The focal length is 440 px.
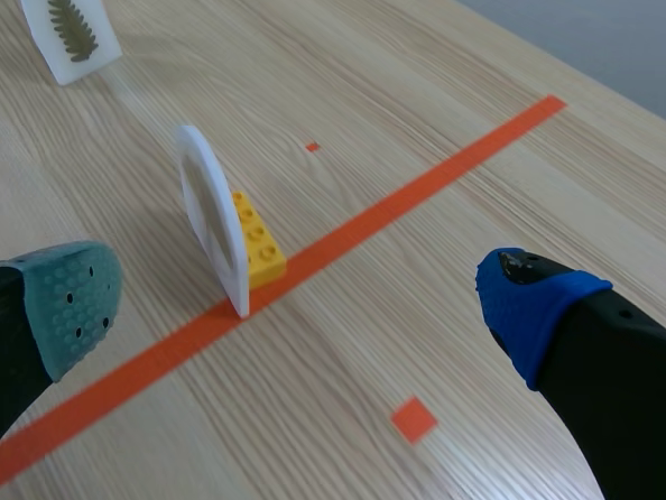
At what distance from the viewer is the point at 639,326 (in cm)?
6.9

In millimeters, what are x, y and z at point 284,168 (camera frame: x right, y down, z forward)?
(-37, -62, 335)

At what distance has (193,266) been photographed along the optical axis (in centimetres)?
28.0

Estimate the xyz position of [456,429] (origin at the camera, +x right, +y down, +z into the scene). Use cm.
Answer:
(6.7, 9.7, 23.5)

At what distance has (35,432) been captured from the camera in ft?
0.720

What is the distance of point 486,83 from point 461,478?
0.350 metres

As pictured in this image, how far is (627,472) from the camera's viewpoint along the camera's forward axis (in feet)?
0.228

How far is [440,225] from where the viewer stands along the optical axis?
31.4 cm

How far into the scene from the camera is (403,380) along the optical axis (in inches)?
9.77

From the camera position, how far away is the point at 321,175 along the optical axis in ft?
1.094

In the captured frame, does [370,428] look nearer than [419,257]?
Yes

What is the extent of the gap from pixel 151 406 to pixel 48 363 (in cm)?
15.7

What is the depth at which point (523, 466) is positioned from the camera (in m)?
0.226

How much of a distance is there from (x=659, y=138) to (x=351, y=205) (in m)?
0.303

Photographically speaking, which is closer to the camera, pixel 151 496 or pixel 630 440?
pixel 630 440

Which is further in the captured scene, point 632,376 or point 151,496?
point 151,496

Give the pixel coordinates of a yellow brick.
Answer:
(253, 242)

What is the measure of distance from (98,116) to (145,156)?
6.4cm
